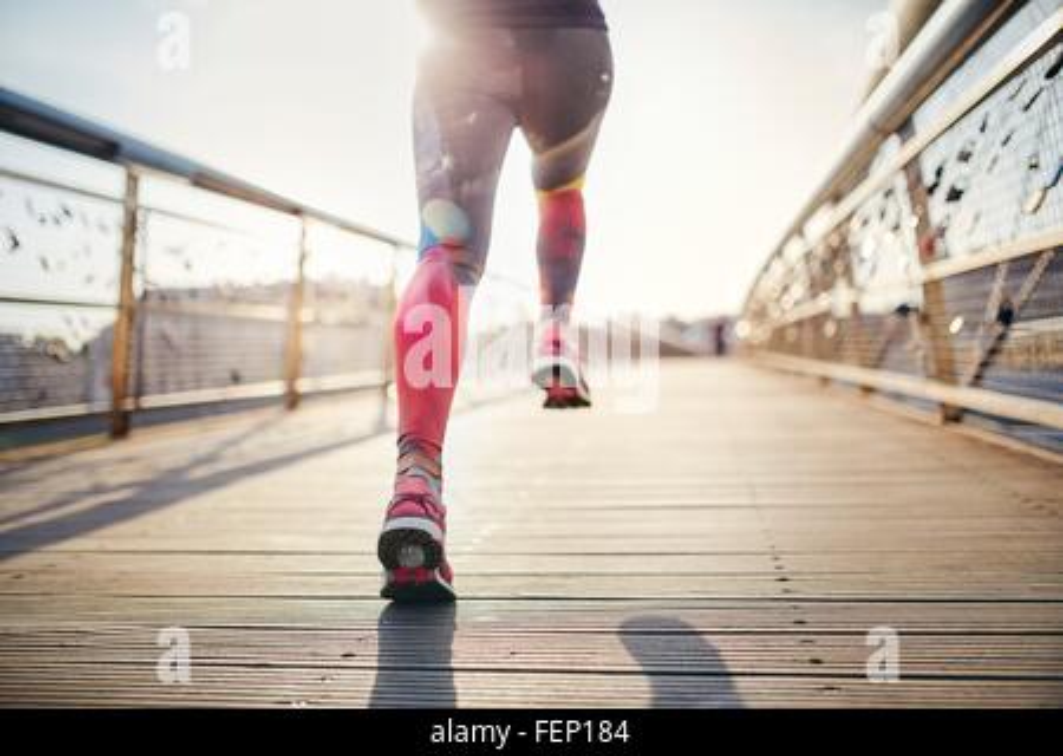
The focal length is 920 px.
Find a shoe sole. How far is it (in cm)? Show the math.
Location: (419, 589)
Opposite edges: (381, 589), (457, 594)
Size in pixels = sqrt((457 - 381)^2 + (594 - 589)^2) = 76 px
Physical size: about 10.2 cm
Distance from the camera = focal length * physical size / size in pixels = 920 * 10.2 / 76 = 123.5 cm
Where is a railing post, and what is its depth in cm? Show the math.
Location: (931, 289)
Opposite edges: (908, 121), (950, 421)
Size in pixels = sqrt((950 - 908)^2 + (421 - 121)^2) = 303 px
Physical size: about 94.8 cm
Distance from the camera = focal length * physical size / size in pixels = 920 * 94.8 / 303 = 287.8 cm
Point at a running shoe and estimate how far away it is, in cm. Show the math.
Location: (414, 544)
Opposite edges: (412, 476), (416, 601)
Size in pixels = sqrt((416 - 412)^2 + (601 - 476)^2) = 125 px
Physical size: about 16.7 cm
Distance from the camera = focal length * physical size / size in pixels = 920 * 16.7 / 125 = 122.9 cm
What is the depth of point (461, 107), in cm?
142.1
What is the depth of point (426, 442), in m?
1.323
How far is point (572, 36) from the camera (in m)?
1.460
